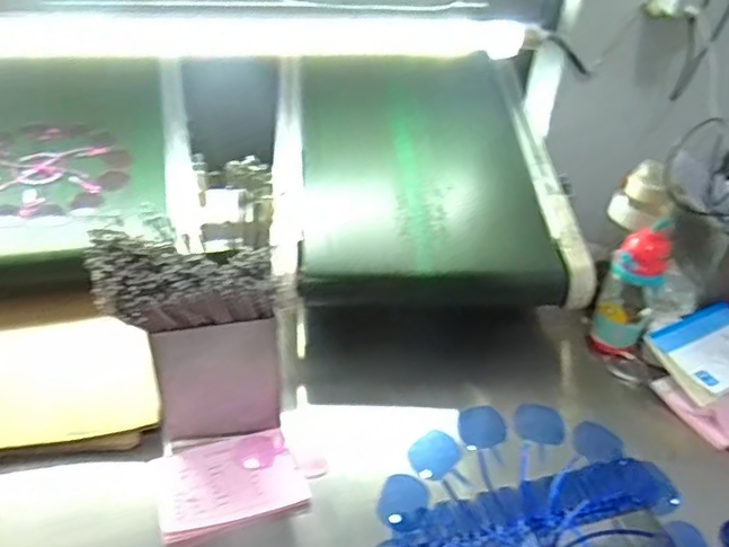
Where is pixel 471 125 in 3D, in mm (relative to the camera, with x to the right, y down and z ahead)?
(192, -263, 1170)

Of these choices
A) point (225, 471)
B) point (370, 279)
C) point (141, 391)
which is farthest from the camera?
point (370, 279)

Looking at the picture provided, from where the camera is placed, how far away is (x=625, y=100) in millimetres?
1134

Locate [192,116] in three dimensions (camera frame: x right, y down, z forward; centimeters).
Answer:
(-36.2, -32.6, 135.4)

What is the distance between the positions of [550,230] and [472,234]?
0.121 meters

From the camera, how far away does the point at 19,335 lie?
92.8 cm

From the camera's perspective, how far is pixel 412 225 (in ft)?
3.346

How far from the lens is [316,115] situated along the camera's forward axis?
1160mm

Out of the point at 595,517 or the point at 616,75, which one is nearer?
the point at 595,517

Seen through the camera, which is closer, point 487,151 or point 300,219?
point 300,219

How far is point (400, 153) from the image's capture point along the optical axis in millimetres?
1136

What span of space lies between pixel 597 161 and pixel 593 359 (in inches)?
14.51

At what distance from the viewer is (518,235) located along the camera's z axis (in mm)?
1068

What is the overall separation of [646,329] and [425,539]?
0.550m

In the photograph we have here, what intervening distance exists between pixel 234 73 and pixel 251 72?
3.6 centimetres

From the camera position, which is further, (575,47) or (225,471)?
(575,47)

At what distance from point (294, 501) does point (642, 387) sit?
1.835 ft

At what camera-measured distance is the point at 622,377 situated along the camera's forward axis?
0.997 metres

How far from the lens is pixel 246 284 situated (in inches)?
25.55

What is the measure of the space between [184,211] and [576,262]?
647mm

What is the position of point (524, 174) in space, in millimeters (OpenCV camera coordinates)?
(274, -168, 1112)

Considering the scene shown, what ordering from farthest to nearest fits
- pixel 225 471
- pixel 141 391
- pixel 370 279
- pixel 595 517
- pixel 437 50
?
pixel 437 50, pixel 370 279, pixel 141 391, pixel 225 471, pixel 595 517

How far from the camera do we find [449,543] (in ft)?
2.057
